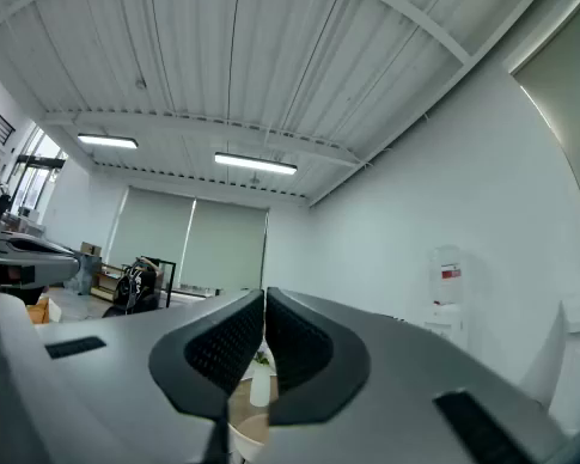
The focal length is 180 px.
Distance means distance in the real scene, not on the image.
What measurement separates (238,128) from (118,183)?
371.2cm

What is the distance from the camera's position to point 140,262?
227.8 cm

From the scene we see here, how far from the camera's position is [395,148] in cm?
209.5

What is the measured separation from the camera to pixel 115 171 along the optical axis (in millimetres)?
3101

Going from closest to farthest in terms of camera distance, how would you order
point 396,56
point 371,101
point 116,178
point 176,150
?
point 396,56 < point 371,101 < point 176,150 < point 116,178

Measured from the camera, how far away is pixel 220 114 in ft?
6.248

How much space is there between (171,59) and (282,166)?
1933 millimetres

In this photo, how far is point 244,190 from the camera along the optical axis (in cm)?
410.7

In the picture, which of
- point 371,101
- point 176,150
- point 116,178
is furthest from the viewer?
point 116,178

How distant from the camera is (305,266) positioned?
4239mm

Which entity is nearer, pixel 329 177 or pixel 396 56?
pixel 396 56

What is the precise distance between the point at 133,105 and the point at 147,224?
2.746 meters

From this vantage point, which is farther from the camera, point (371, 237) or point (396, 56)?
point (371, 237)

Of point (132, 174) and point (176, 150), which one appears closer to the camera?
point (176, 150)

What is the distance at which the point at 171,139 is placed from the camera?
2.348 metres

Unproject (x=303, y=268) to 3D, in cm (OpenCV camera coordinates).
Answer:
(30.7, 84.6, 421.3)

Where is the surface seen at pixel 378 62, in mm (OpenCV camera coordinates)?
(910, -1552, 1197)

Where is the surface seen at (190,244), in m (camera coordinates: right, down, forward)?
(-2.218, 0.339, 3.733)

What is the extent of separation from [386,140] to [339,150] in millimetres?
732

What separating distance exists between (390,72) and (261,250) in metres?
3.919

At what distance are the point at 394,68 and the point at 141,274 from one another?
12.996 feet

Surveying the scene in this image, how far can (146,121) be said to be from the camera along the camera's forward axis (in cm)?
173.5

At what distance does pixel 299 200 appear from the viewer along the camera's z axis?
446.1cm
